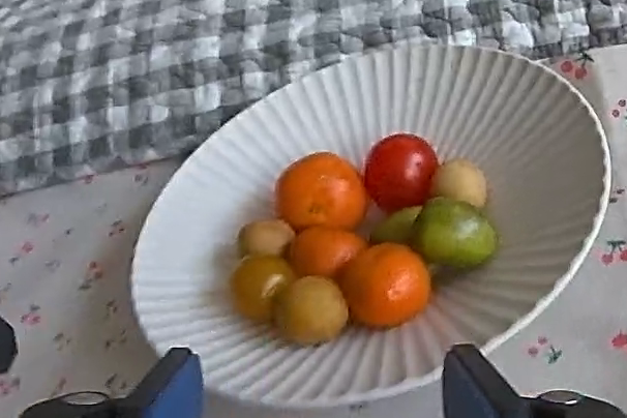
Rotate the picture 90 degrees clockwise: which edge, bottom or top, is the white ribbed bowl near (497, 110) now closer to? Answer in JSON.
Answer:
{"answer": "bottom"}
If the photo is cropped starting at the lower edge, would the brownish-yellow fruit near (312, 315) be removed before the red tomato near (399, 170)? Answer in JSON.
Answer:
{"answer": "yes"}
